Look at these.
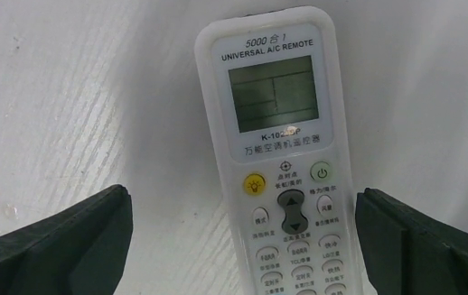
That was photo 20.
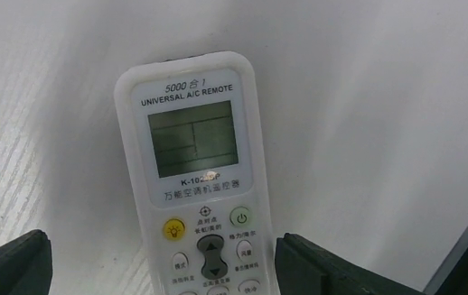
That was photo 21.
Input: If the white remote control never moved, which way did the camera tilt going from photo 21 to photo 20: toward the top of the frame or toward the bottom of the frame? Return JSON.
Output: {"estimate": "toward the bottom of the frame"}
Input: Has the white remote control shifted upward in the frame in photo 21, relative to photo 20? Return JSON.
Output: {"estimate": "no"}
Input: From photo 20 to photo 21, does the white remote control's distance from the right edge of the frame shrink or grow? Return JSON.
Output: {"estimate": "grow"}
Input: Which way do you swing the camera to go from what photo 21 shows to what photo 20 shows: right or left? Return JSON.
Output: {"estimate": "left"}
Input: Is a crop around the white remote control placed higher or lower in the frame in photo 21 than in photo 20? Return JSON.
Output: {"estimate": "lower"}
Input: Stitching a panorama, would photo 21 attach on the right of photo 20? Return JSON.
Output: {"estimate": "yes"}
